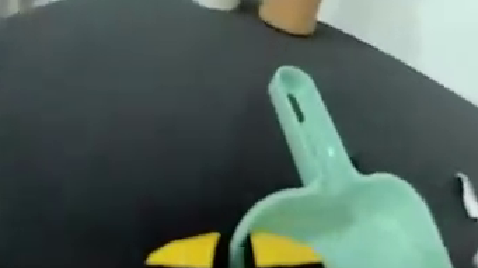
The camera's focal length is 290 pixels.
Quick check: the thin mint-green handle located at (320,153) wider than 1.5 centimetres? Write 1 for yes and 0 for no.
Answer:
1
